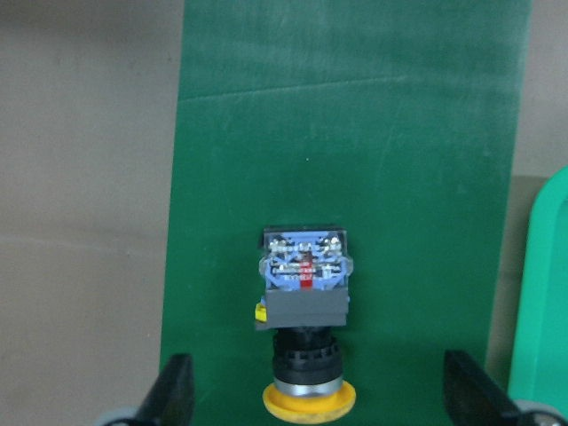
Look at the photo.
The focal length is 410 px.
Which way must you shift to be aligned with the green tray at 539,370: left or right? It's right for the green tray at 539,370.
